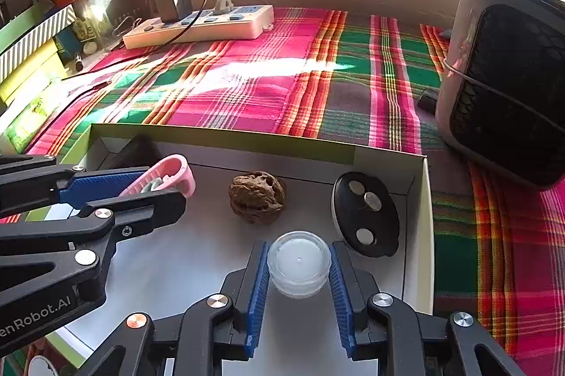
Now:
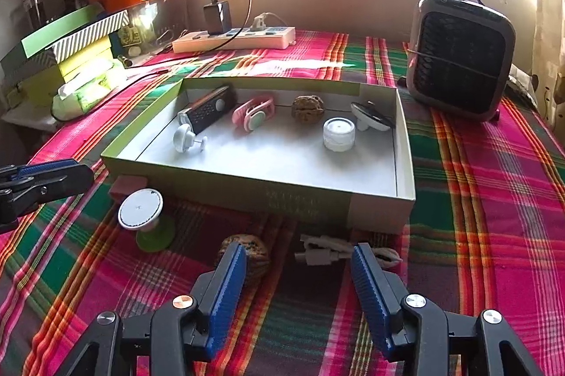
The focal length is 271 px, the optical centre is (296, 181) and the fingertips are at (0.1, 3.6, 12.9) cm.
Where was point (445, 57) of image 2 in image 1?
[508, 91]
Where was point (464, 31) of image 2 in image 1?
[548, 50]
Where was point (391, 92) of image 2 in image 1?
[411, 161]
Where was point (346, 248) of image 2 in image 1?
out of view
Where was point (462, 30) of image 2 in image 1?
[545, 48]
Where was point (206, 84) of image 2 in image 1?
[121, 133]
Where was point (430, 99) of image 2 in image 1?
[473, 154]
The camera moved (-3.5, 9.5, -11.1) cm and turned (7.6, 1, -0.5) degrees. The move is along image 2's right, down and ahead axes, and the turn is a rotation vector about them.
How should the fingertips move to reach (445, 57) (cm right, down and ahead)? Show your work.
Same point in image 1: (508, 91)
Lens distortion: too large to triangulate
Depth by eye ≈ 22.9 cm
Right of the camera ≈ 15.6 cm
Down from the camera ≈ -13.0 cm
Offset = (right, down, depth) - fingertips = (15.6, -13.0, 22.9) - (0.1, 3.6, 12.9) = (15.5, -16.6, 10.0) cm
Would closing now pinch that exact spot? no
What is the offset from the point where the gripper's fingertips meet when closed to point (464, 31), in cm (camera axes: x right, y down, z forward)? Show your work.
Same point in image 1: (548, 50)
Lens distortion: too large to triangulate
Depth by eye ≈ 20.0 cm
Right of the camera ≈ 16.8 cm
Down from the camera ≈ -15.0 cm
Offset = (right, down, depth) - fingertips = (16.8, -15.0, 20.0) - (0.1, 3.6, 12.9) = (16.7, -18.6, 7.1) cm
Would closing now pinch that exact spot? no
